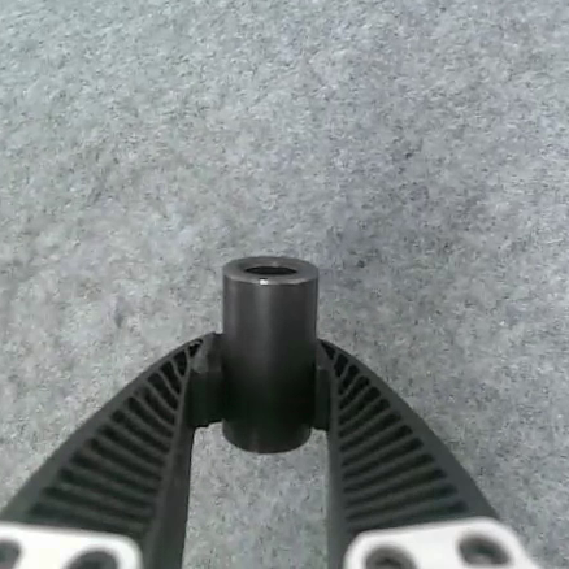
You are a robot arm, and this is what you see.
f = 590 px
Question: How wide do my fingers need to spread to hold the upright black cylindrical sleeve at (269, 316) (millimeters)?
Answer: 19 mm.

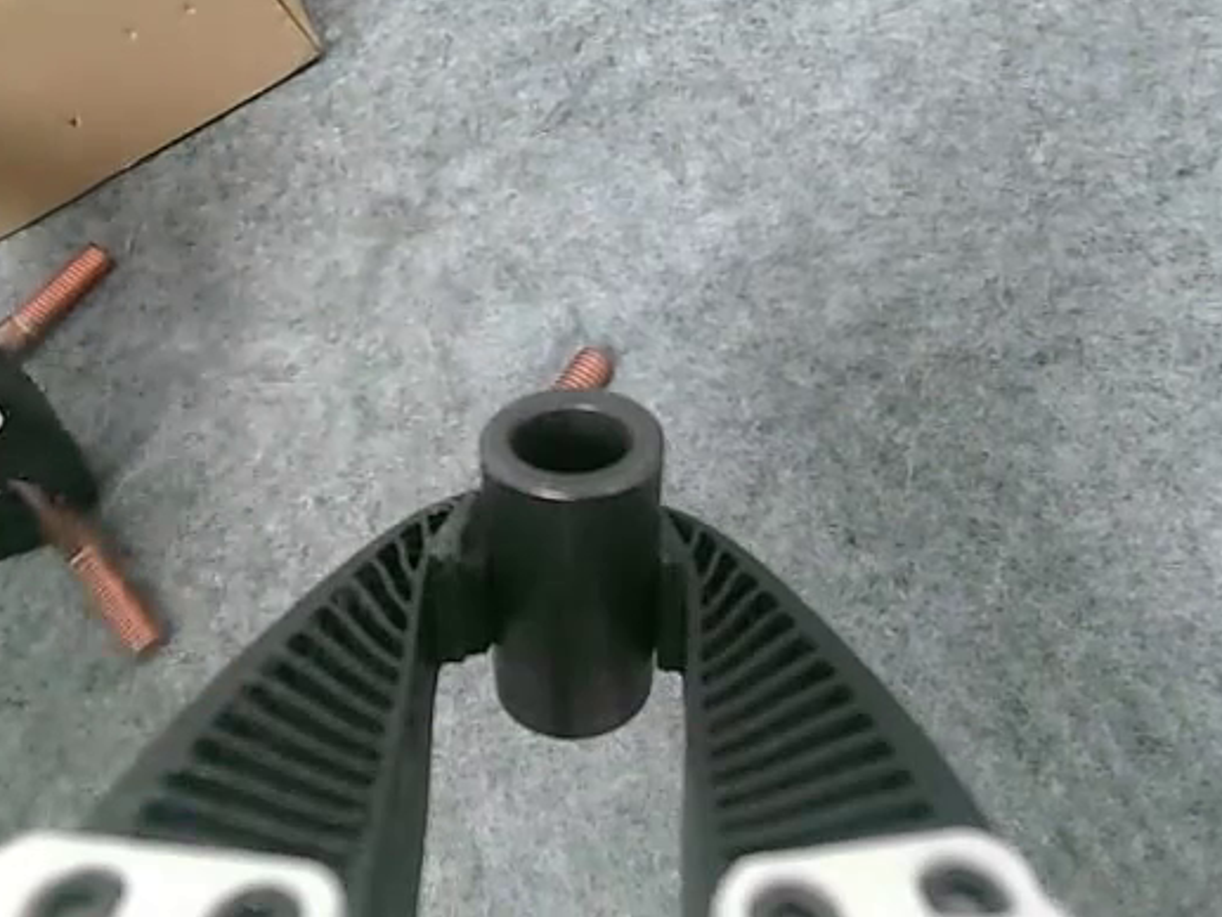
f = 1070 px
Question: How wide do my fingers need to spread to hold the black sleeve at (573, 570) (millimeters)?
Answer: 21 mm.

